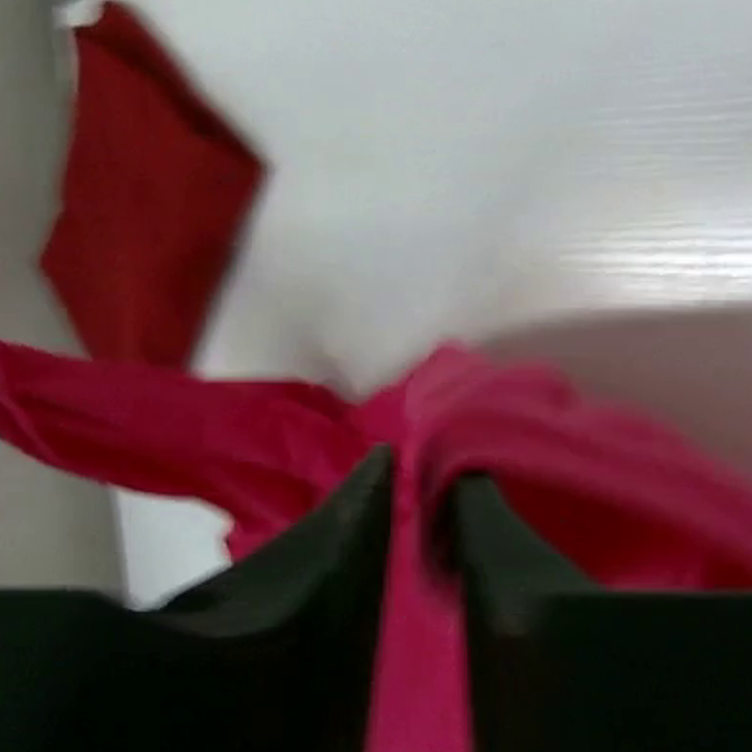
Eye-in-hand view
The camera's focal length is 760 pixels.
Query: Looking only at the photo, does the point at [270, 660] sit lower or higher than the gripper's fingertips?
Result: lower
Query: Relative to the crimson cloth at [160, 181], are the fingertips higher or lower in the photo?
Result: lower
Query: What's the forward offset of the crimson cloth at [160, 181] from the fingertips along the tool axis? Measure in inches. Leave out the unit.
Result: 13.7
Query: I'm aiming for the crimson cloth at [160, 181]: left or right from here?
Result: left
